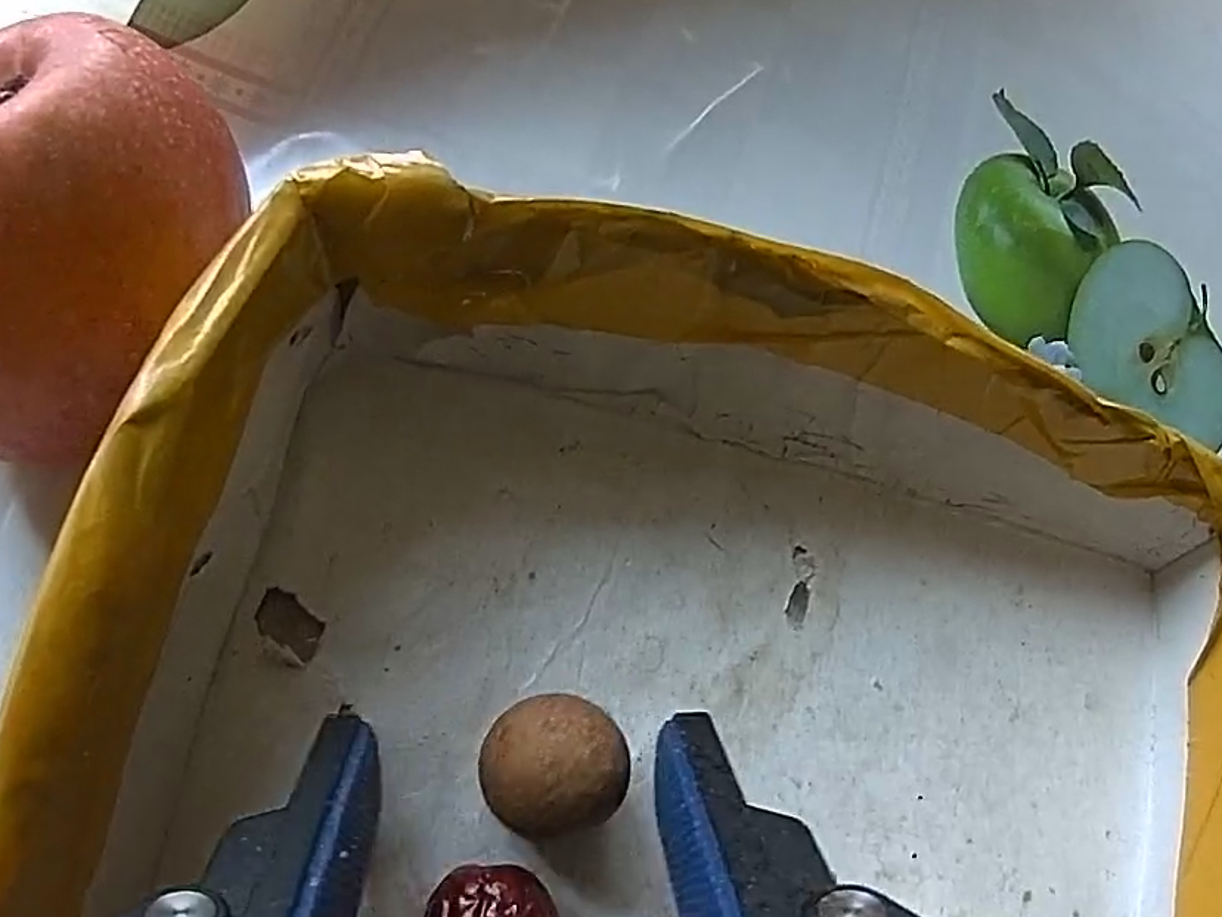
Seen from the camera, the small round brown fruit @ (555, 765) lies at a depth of 12.0cm.
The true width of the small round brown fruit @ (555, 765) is 2.1cm.
